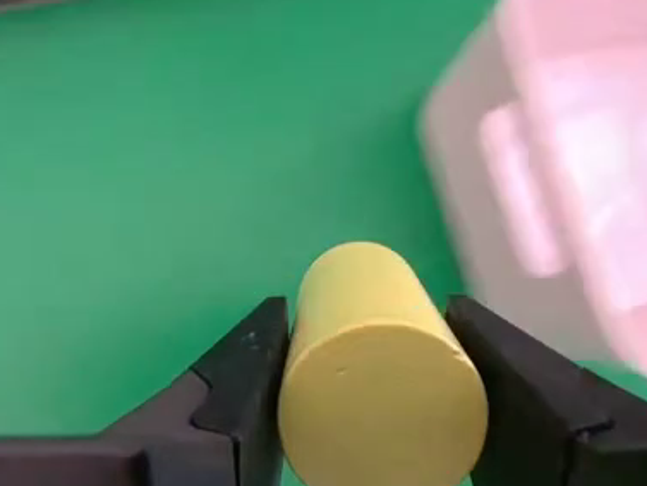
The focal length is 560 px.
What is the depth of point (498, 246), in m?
0.209
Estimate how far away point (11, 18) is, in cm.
20.7
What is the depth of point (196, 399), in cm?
6.7
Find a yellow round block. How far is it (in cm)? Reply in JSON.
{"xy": [380, 376], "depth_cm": 7.6}
